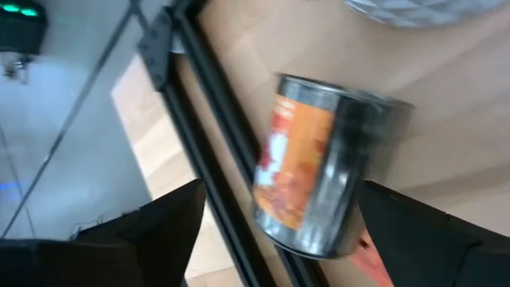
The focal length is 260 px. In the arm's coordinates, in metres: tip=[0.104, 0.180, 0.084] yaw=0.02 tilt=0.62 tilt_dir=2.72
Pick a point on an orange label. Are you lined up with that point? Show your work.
Orange label: pixel (315, 167)
Going straight down, the gripper lands at: (305, 179)
Gap right in the image ~ 0.005 m
Gap up in the image ~ 0.006 m
Image right, in the arm's axes = (cos(yaw), sin(yaw)) = (cos(0.02), sin(0.02)) = (1.000, 0.020)
Image up, in the arm's axes = (-sin(yaw), cos(yaw)) = (-0.020, 1.000)
Move = gap right * image right + gap up * image up = 0.005 * (1.000, 0.020) + 0.006 * (-0.020, 1.000) = (0.005, 0.006) m
Goal = tip + move = (0.104, 0.180) + (0.005, 0.006) = (0.109, 0.186) m
Distance to move = sqrt(0.005**2 + 0.006**2) = 0.008 m
Lined up (within 0.02 m)? 0.008 < 0.02, so yes
